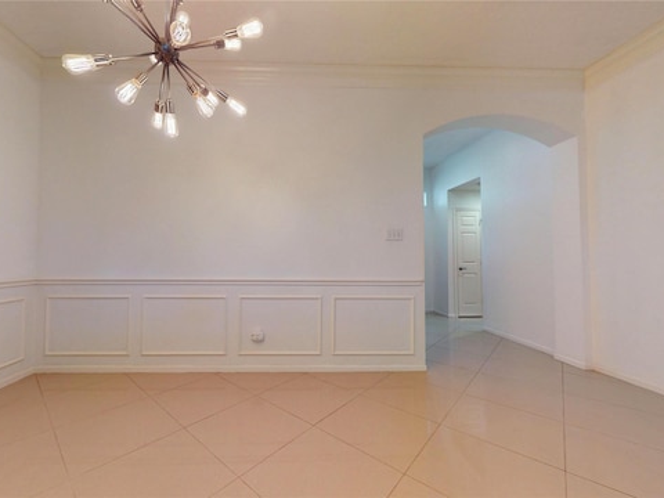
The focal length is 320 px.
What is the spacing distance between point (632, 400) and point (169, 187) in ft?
13.5

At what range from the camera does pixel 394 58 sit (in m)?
3.00

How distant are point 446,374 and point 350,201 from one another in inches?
71.7

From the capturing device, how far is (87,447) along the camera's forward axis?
1.60 m

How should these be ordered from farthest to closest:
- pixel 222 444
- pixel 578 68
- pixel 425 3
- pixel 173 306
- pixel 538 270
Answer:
pixel 538 270, pixel 578 68, pixel 173 306, pixel 425 3, pixel 222 444

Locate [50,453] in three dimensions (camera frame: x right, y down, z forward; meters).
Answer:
(-1.53, 1.10, 1.53)

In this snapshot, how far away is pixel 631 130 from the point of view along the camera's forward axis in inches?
122

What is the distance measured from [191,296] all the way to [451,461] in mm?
2297

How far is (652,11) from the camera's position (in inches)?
105

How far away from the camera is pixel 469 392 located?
2688 mm

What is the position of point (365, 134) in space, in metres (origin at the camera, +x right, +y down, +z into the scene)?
(0.29, -1.09, 3.11)

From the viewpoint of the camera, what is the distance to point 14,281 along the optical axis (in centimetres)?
233

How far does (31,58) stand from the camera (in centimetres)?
248

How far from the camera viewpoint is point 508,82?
10.8 ft

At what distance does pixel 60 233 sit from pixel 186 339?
1.51m

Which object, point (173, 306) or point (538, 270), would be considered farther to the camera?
point (538, 270)

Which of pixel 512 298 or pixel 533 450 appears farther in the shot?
pixel 512 298

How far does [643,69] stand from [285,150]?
3044 millimetres

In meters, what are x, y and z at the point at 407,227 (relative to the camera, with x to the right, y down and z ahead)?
(0.68, -0.20, 3.16)

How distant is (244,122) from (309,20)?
98 cm

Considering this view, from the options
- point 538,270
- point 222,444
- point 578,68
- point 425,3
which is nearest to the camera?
point 222,444

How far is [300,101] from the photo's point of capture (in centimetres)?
301

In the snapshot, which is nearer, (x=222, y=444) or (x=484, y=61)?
(x=222, y=444)
